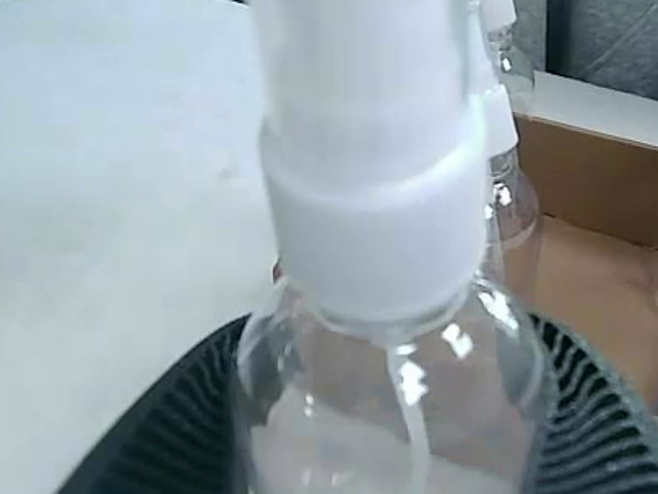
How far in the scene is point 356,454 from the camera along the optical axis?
101 millimetres

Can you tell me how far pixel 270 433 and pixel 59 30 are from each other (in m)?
0.624

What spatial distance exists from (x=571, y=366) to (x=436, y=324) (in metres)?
0.025

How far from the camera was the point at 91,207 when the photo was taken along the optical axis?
17.38 inches

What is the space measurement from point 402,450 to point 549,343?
3.0 centimetres

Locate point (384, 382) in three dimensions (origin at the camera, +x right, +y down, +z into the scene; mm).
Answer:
(7, 18, 97)

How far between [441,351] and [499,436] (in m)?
0.014

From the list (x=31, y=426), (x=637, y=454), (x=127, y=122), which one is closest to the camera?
(x=637, y=454)

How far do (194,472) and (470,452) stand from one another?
36 millimetres

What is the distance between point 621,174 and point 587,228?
4.3 centimetres

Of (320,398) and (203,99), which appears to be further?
(203,99)

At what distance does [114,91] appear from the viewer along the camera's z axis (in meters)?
0.550

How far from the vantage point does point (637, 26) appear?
50.0cm

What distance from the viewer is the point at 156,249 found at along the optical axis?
408 millimetres

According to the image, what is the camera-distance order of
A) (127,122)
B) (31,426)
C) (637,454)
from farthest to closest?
(127,122) > (31,426) > (637,454)

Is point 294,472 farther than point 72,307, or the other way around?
point 72,307

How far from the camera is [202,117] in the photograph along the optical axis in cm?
51.5

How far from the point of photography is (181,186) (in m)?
0.453

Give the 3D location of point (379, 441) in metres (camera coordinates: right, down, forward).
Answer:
(0.007, 0.026, 0.099)

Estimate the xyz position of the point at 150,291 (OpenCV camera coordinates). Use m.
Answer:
(-0.089, 0.022, 0.382)

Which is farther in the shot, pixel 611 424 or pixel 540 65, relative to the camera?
pixel 540 65

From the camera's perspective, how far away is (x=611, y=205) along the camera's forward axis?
0.367 m

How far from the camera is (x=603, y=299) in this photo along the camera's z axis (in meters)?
0.353
